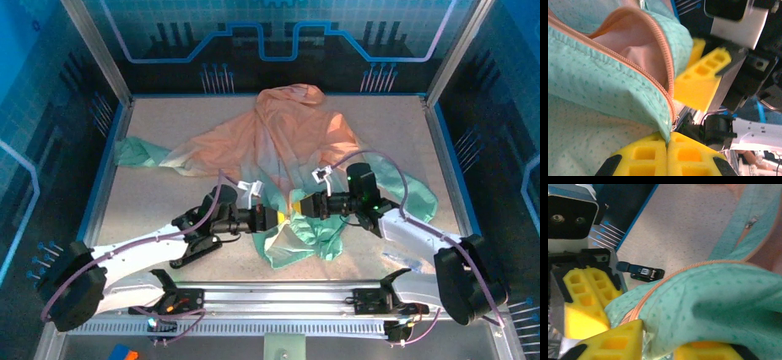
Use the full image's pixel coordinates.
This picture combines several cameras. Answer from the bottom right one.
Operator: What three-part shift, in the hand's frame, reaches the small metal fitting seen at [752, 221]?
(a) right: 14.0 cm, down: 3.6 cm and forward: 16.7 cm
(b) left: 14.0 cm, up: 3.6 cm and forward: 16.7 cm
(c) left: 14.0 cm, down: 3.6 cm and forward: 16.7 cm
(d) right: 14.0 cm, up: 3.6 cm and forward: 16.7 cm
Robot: (d)
